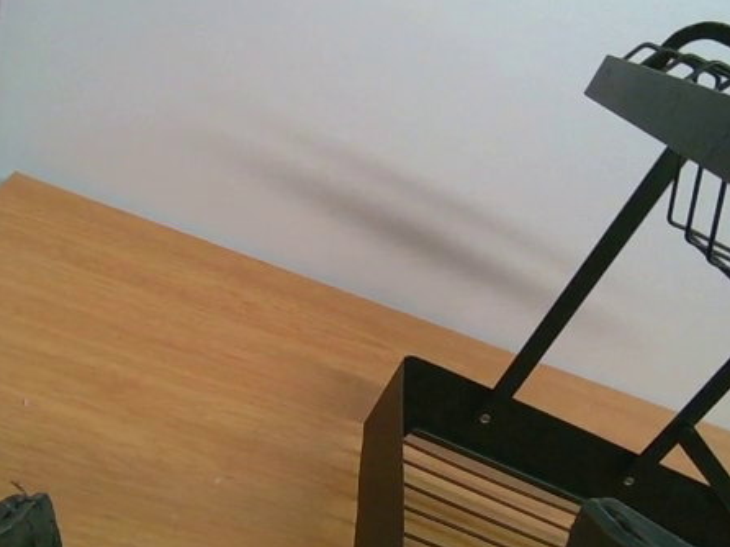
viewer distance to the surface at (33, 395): 29.7 cm
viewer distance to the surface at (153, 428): 31.6 cm
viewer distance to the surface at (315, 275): 54.2 cm
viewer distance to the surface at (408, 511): 35.4 cm
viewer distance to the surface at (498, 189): 51.7 cm
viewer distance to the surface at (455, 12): 44.8 cm
